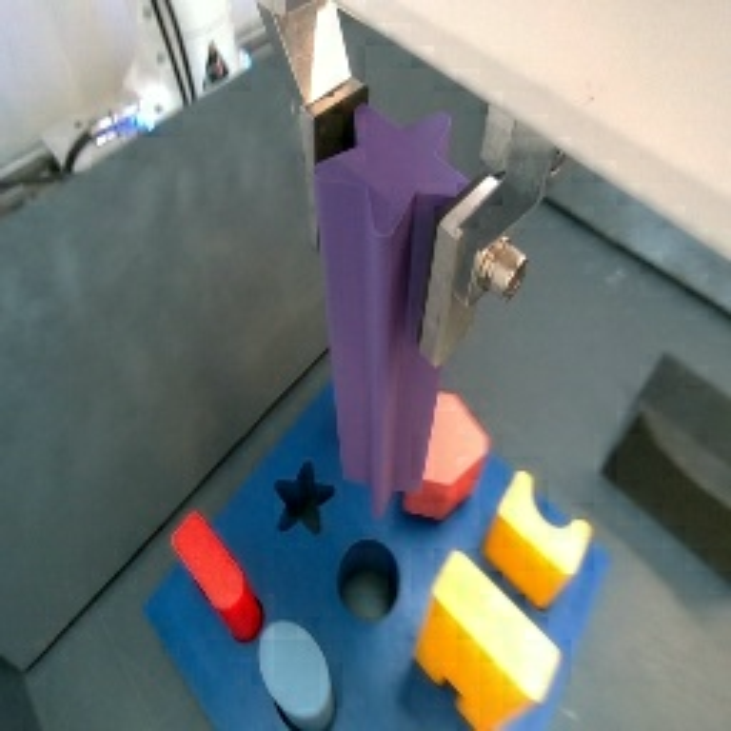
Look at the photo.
Question: how much further is point <118, 475> than point <361, 87> from the cam
No need to be exact.
Answer: approximately 0.22m

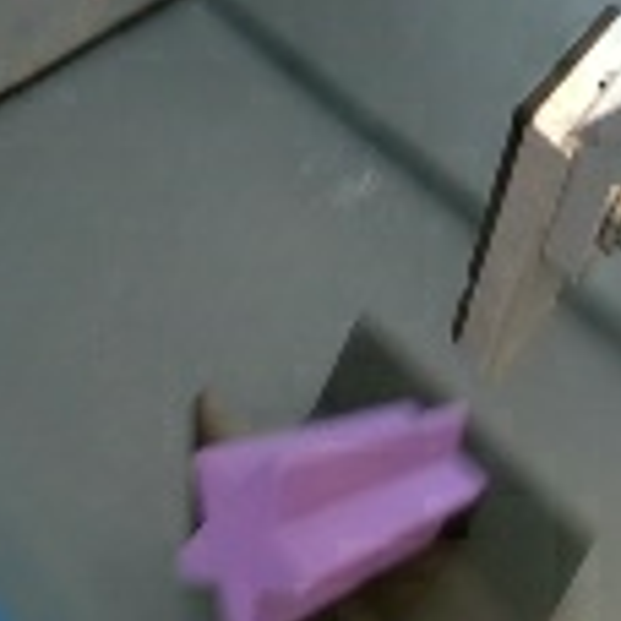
Question: how much further is point <29, 8> than point <454, 580> from the cam
No need to be exact.
Answer: approximately 0.14m

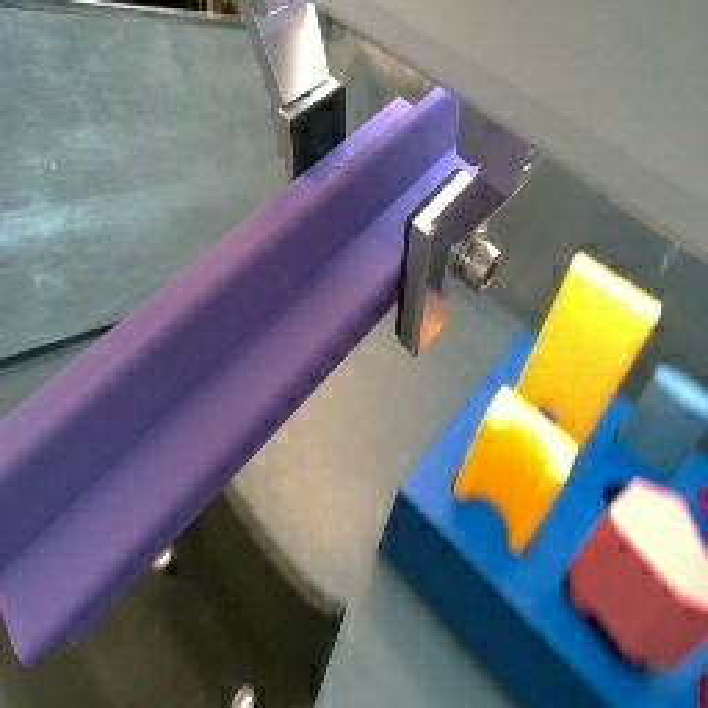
Question: how much further is point <595, 402> than point <95, 554> from the cam
No need to be exact.
Answer: approximately 0.18m

